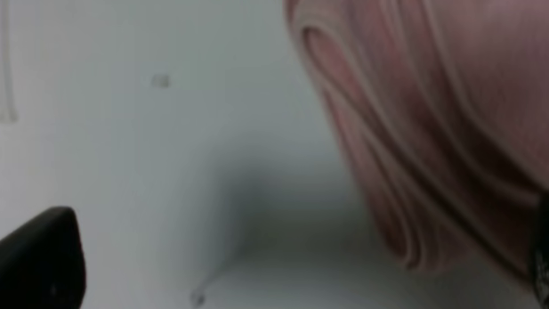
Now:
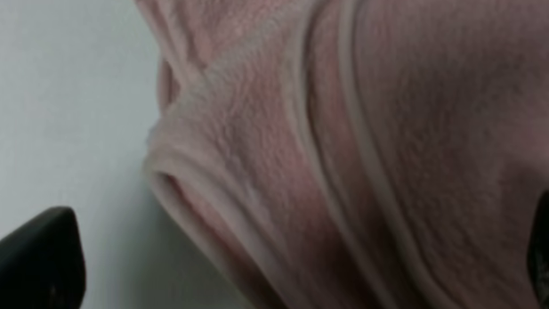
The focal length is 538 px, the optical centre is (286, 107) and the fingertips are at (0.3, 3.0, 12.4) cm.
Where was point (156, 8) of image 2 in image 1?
out of view
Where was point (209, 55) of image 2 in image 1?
out of view
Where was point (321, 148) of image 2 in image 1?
[404, 20]
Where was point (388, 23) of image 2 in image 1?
out of view
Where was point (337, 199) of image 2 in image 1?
[413, 57]
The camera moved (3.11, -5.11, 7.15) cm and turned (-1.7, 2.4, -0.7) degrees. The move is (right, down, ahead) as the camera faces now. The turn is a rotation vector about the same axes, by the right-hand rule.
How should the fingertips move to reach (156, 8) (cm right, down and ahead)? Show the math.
Same point in image 1: out of view, so can't triangulate
Depth ≈ 16.3 cm
Right of the camera = (x - centre x) * depth / focal length = (156 - 286) * 16.3 / 538 = -3.9 cm
Down from the camera = (y - centre y) * depth / focal length = (8 - 107) * 16.3 / 538 = -3.0 cm
From the fingertips = (right, down, depth) - fingertips = (-3.9, -3.0, 16.3) - (0.3, 3.0, 12.4) = (-4.2, -6.0, 3.9) cm
Would the fingertips close on that exact spot? no
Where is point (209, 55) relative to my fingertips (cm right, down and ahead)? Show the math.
Same point in image 1: out of view, so can't triangulate
Depth ≈ 15.8 cm
Right of the camera = (x - centre x) * depth / focal length = (209 - 286) * 15.8 / 538 = -2.3 cm
Down from the camera = (y - centre y) * depth / focal length = (55 - 107) * 15.8 / 538 = -1.5 cm
From the fingertips = (right, down, depth) - fingertips = (-2.3, -1.5, 15.8) - (0.3, 3.0, 12.4) = (-2.6, -4.5, 3.4) cm
Would the fingertips close on that exact spot? no
